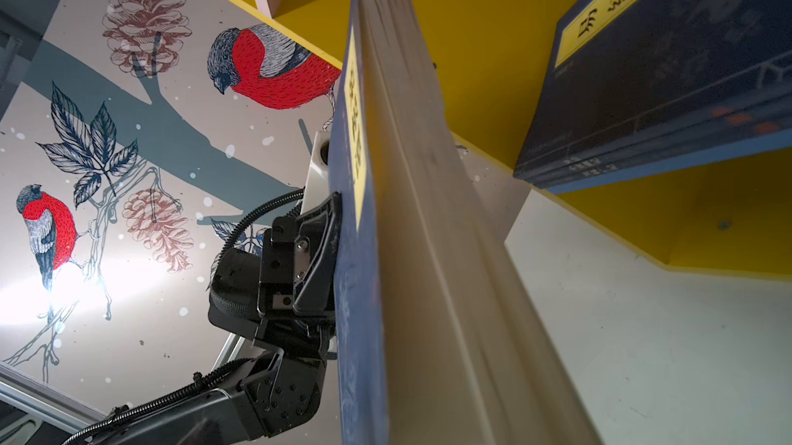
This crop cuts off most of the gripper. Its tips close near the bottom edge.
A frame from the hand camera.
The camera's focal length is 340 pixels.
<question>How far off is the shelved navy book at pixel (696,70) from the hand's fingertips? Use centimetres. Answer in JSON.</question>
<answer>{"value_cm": 19.3}</answer>
